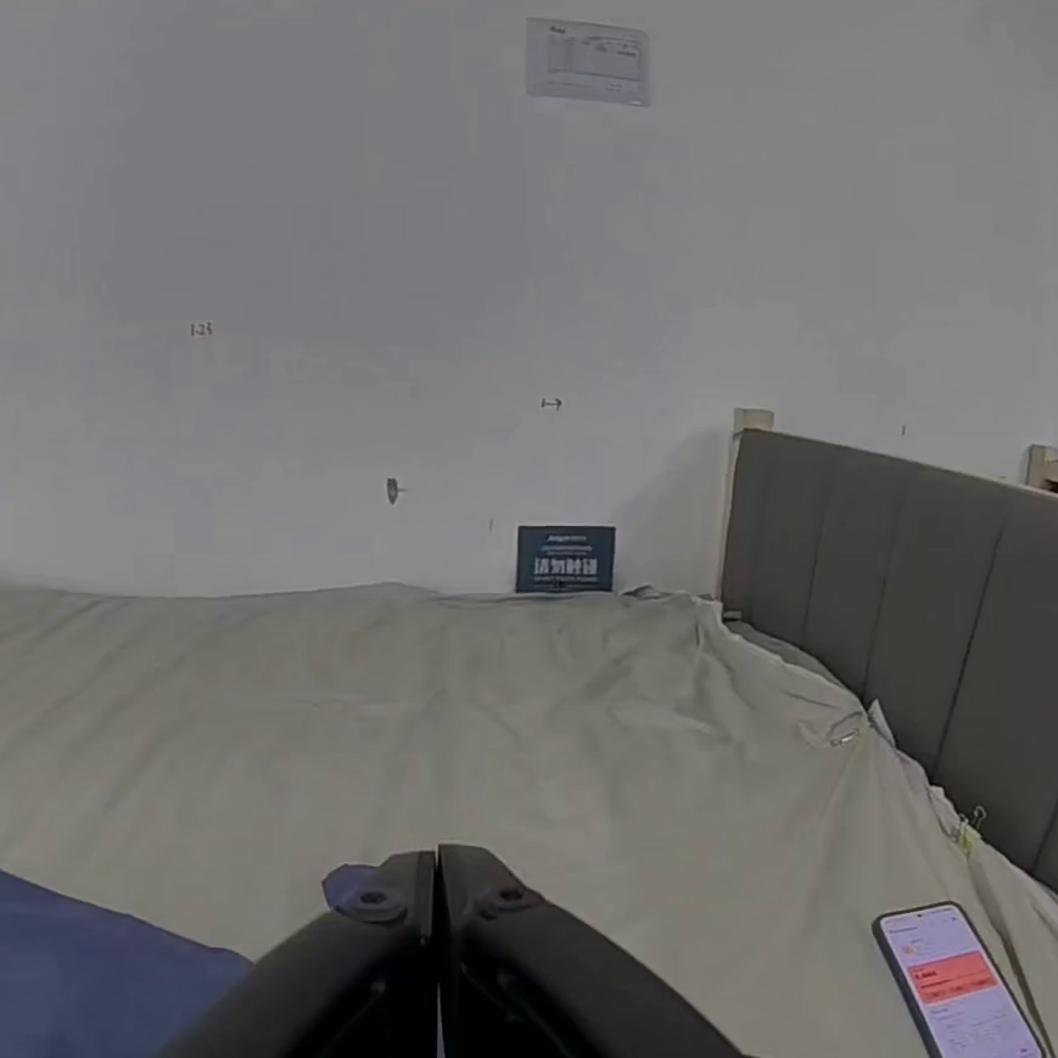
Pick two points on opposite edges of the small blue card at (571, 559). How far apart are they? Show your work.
Actual span ≈ 17.5 cm
Edge pixels: (518, 559), (613, 559)
Span in the image = 613 - 518 = 95 px
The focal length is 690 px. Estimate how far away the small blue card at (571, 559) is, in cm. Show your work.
Distance from the camera = focal length × actual span / span in the image = 690 × 17.5 / 95 = 127.1 cm
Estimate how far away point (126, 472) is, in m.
1.167
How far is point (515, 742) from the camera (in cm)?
68.4
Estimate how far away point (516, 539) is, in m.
1.222
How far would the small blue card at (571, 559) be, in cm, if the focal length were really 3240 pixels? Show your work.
Distance from the camera = focal length × actual span / span in the image = 3240 × 17.5 / 95 = 596.8 cm
